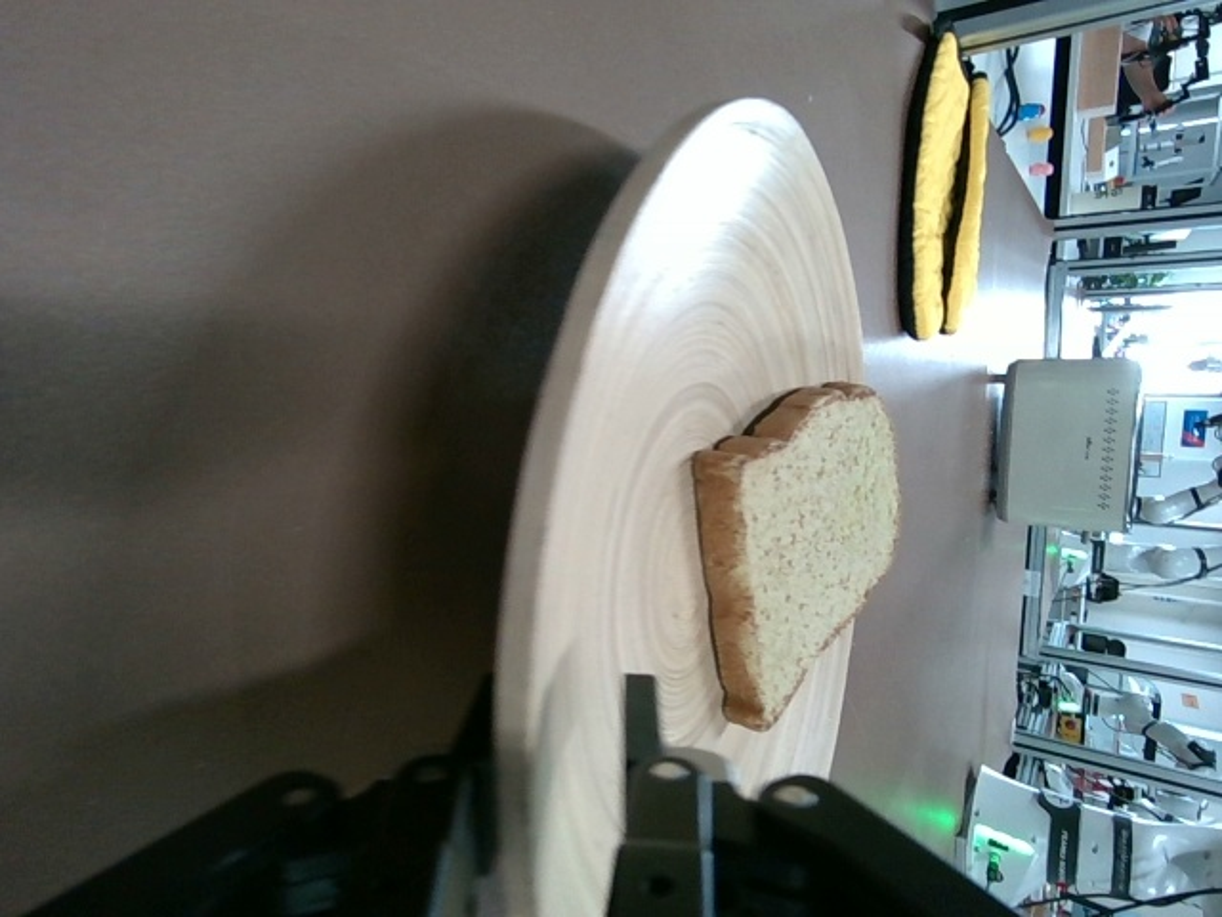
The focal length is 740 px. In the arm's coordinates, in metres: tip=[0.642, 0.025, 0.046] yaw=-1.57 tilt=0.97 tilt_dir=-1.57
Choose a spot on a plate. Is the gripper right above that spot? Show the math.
Plate: at (715, 300)
Spot straight below the gripper: (416, 697)
Offset right in the picture ~ 0.108 m
Offset up in the picture ~ 0.110 m
Picture right, in the arm's axes = (cos(yaw), sin(yaw)) = (cos(-1.57), sin(-1.57)) = (0.001, -1.000)
Picture up, in the arm's axes = (-sin(yaw), cos(yaw)) = (1.000, 0.001)
Move = offset right * picture right + offset up * picture up = 0.108 * (0.001, -1.000) + 0.110 * (1.000, 0.001) = (0.110, -0.108) m
Goal = tip + move = (0.642, 0.025) + (0.110, -0.108) = (0.752, -0.083) m
Distance to move = sqrt(0.110**2 + (-0.108)**2) = 0.154 m
Lined up (within 0.02 m)? 0.154 >= 0.02, so no
